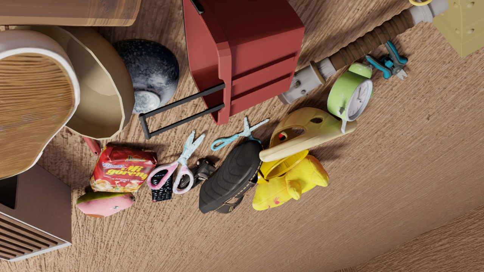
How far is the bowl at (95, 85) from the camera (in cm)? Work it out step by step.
Edges: (48, 25), (109, 139)
Actual size across the view ≈ 14.9 cm
Size in the image = √((109 − 48)² + (139 − 25)²) = 129 px
Focal length ≈ 350 px
Depth = focal length × actual size ÷ size in the image = 350 × 14.9 ÷ 129 = 40.4 cm
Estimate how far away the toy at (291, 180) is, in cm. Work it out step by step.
Edges: (253, 207), (322, 166)
Actual size across the view ≈ 20.0 cm
Size in the image = √((322 − 253)² + (207 − 166)²) = 80 px
Depth = focal length × actual size ÷ size in the image = 350 × 20.0 ÷ 80 = 87.5 cm
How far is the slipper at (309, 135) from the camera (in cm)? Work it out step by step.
Edges: (259, 157), (356, 121)
Actual size across the view ≈ 19.7 cm
Size in the image = √((356 − 259)² + (157 − 121)²) = 103 px
Depth = focal length × actual size ÷ size in the image = 350 × 19.7 ÷ 103 = 66.9 cm
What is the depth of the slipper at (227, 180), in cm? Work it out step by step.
Edges: (261, 144), (203, 213)
Actual size across the view ≈ 19.2 cm
Size in the image = √((261 − 203)² + (213 − 144)²) = 90 px
Depth = focal length × actual size ÷ size in the image = 350 × 19.2 ÷ 90 = 74.7 cm
